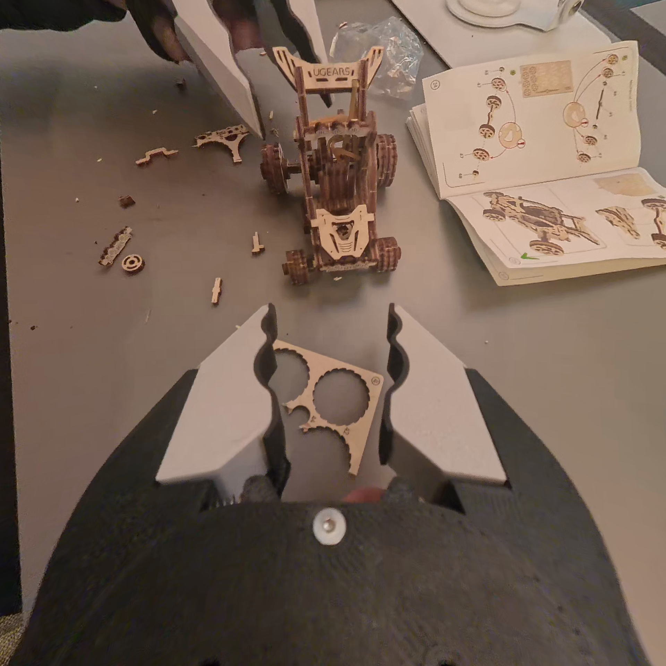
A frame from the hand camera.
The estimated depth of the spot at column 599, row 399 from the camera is 6.4 inches.
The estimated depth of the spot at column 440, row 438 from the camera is 2.7 inches.
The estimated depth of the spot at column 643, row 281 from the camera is 7.4 inches.
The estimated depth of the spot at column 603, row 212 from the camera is 7.4 inches.
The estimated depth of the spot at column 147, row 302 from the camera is 7.1 inches.
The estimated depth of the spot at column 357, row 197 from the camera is 6.5 inches.
